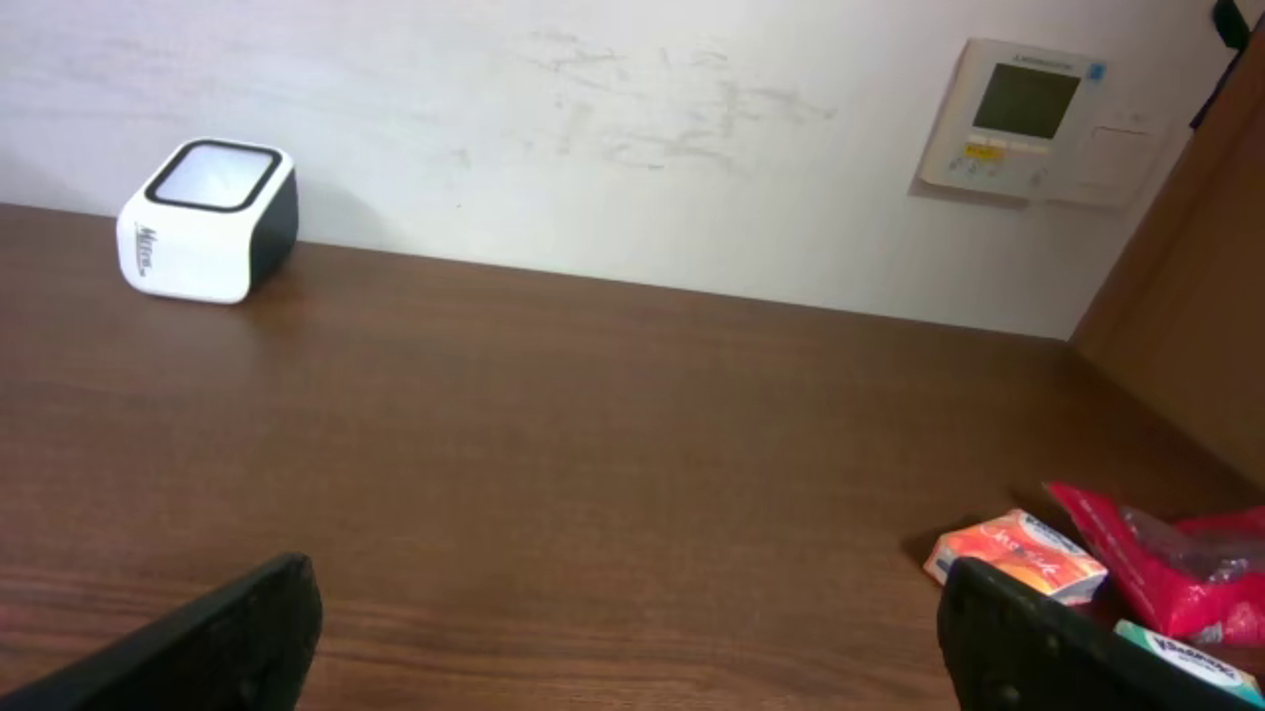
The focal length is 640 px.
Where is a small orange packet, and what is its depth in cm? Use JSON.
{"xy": [1030, 552], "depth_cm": 34.1}
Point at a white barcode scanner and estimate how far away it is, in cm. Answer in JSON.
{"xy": [208, 220], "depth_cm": 45.2}
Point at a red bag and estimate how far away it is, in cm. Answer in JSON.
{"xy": [1188, 569], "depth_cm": 33.0}
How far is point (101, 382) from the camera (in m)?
0.377
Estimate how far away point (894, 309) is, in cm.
67.1
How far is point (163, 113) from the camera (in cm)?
53.8
